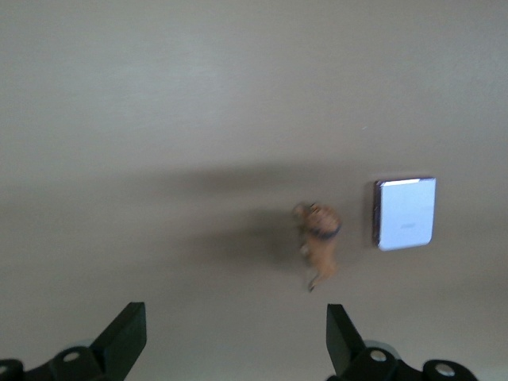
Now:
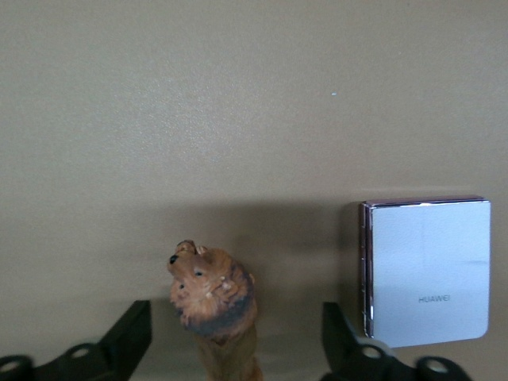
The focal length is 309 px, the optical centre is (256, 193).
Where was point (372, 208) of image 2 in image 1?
[381, 185]
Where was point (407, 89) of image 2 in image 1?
[399, 124]
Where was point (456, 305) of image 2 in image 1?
[418, 229]
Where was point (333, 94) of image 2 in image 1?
[364, 129]
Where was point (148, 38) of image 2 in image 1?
[275, 103]
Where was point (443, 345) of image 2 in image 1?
[410, 249]
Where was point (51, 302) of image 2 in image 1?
[225, 238]
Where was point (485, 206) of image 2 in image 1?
[433, 181]
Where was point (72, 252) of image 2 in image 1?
[236, 213]
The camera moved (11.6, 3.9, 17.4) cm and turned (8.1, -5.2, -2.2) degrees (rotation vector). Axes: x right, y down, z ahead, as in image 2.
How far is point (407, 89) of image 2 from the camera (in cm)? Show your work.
Same point in image 1: (399, 124)
Lens distortion: small
Corrected for the turn = (399, 124) rotated by (-8.1, 5.2, 2.2) degrees = (433, 173)
Disparity in y = 173 - 89 = 84 px
Pixels from centre = 173 - 193 = -20 px
Depth = (focal length × move down - pixels from centre × move ahead) / disparity = (309 × 3.9 - (-20) × 17.4) / 84 = (1205.1 - (-348)) / 84 = 1553.1 / 84 = 18.5 cm
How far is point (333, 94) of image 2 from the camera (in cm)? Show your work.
Same point in image 1: (364, 129)
Lens distortion: small
Corrected for the turn = (364, 129) rotated by (-8.1, 5.2, 2.2) degrees = (396, 177)
Disparity in y = 177 - 94 = 83 px
Pixels from centre = 177 - 193 = -16 px
Depth = (focal length × move down - pixels from centre × move ahead) / disparity = (309 × 3.9 - (-16) × 17.4) / 83 = (1205.1 - (-278.4)) / 83 = 1483.5 / 83 = 17.9 cm
